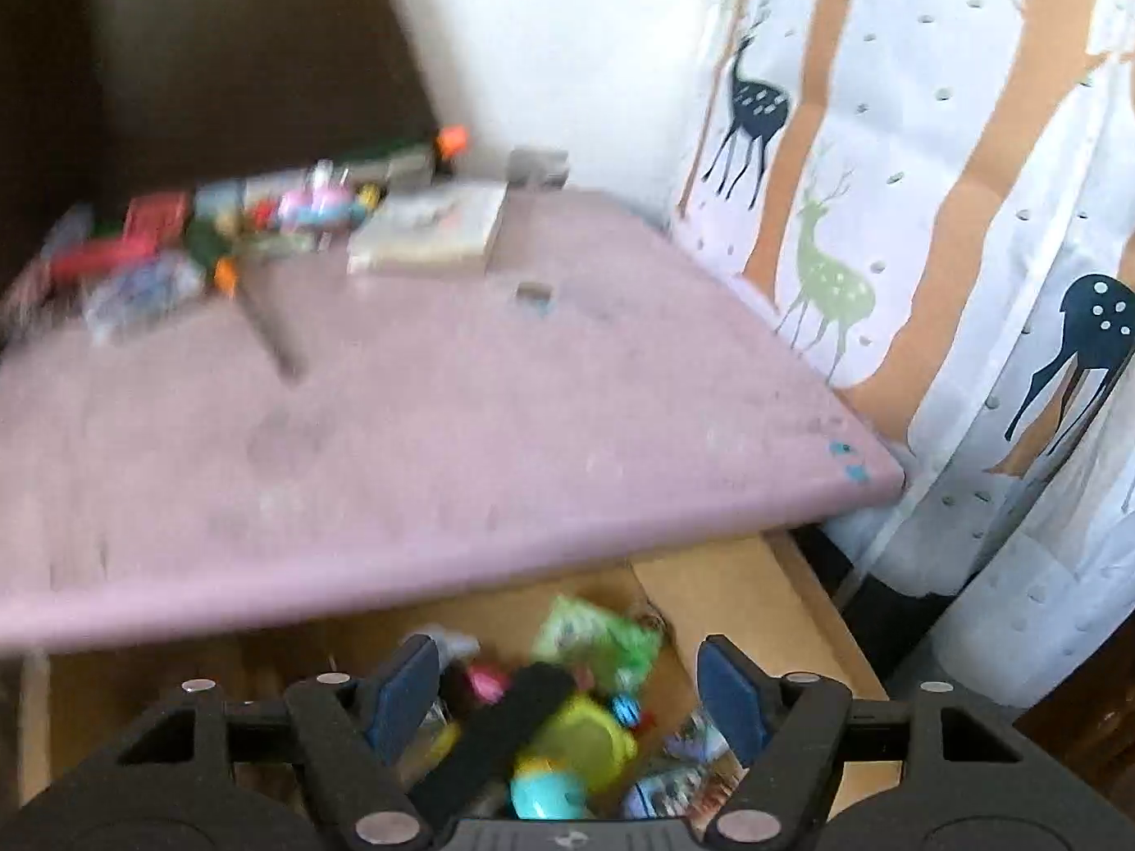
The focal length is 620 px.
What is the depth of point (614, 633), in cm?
38.1
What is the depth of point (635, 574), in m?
0.438
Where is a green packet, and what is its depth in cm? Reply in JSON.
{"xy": [599, 642], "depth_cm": 37.6}
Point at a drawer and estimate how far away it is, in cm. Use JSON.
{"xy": [748, 600], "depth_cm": 31.5}
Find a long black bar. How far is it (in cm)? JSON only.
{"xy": [492, 740], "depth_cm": 30.1}
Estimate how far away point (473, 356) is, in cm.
28.4
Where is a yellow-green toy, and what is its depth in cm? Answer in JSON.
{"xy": [583, 735], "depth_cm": 31.6}
